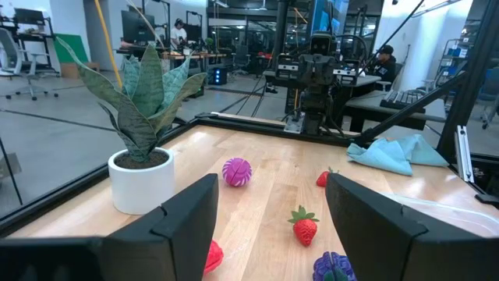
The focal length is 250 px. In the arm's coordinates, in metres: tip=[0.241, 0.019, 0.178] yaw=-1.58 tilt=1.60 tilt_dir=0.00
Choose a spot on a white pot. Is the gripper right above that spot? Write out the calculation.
White pot: at (143, 187)
Going straight down, the gripper lands: below the picture
Offset right in the picture ≈ -0.158 m
Offset up in the picture ≈ 0.225 m
Picture right, in the arm's axes = (cos(yaw), sin(yaw)) = (cos(-1.58), sin(-1.58)) = (-0.009, -1.000)
Picture up, in the arm's axes = (-sin(yaw), cos(yaw)) = (1.000, -0.009)
Move = offset right · picture right + offset up · picture up = -0.158 · (-0.009, -1.000) + 0.225 · (1.000, -0.009) = (0.226, 0.156) m
New position = tip + move = (0.241, 0.019) + (0.226, 0.156) = (0.467, 0.175) m
Length of the move = √(0.226² + 0.156²) = 0.275 m
Lined up (within 0.02 m)? 0.275 ≥ 0.02, so no
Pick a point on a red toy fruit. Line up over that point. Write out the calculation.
Red toy fruit: at (304, 221)
Going straight down, the gripper lands: below the picture
Offset right in the picture ≈ 0.075 m
Offset up in the picture ≈ 0.202 m
Picture right, in the arm's axes = (cos(yaw), sin(yaw)) = (cos(-1.58), sin(-1.58)) = (-0.009, -1.000)
Picture up, in the arm's axes = (-sin(yaw), cos(yaw)) = (1.000, -0.009)
Move = offset right · picture right + offset up · picture up = 0.075 · (-0.009, -1.000) + 0.202 · (1.000, -0.009) = (0.201, -0.077) m
New position = tip + move = (0.241, 0.019) + (0.201, -0.077) = (0.442, -0.058) m
Length of the move = √(0.201² + (-0.077)²) = 0.215 m
Lined up to begin with (within 0.02 m)? 0.215 ≥ 0.02, so no
